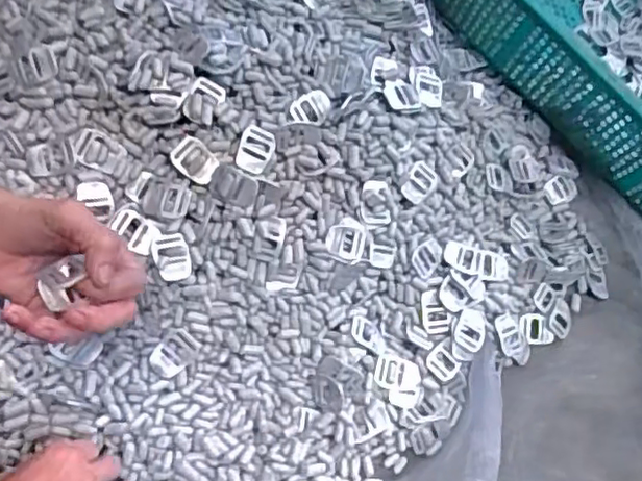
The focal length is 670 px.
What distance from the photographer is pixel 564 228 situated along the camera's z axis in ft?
2.365

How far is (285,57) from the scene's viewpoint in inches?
23.03

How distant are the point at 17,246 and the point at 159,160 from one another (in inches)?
6.65

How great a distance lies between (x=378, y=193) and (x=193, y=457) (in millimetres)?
274

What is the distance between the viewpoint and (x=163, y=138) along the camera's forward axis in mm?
555

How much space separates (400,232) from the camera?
62.3 centimetres

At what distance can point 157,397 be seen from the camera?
540 mm

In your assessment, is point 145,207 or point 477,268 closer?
point 145,207

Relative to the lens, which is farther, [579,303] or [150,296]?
[579,303]

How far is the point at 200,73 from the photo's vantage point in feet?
1.814

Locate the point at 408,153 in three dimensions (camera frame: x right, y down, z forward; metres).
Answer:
(0.081, -0.081, 0.623)

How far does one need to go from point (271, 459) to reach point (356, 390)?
0.092m

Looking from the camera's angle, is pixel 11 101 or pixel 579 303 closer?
pixel 11 101

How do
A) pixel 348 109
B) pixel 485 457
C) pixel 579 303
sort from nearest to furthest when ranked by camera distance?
pixel 485 457 → pixel 348 109 → pixel 579 303

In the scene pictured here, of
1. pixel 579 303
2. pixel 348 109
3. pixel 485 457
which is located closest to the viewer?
pixel 485 457

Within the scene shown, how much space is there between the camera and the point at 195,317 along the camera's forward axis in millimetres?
558

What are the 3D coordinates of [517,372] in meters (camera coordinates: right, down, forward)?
(0.192, 0.128, 0.646)

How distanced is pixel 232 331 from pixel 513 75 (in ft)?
1.474

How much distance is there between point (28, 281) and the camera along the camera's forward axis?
1.389ft

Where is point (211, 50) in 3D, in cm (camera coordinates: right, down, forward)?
(-8.8, -15.3, 54.3)

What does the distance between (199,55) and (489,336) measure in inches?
14.27

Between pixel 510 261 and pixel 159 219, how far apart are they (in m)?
0.346

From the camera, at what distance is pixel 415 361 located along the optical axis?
0.606 meters
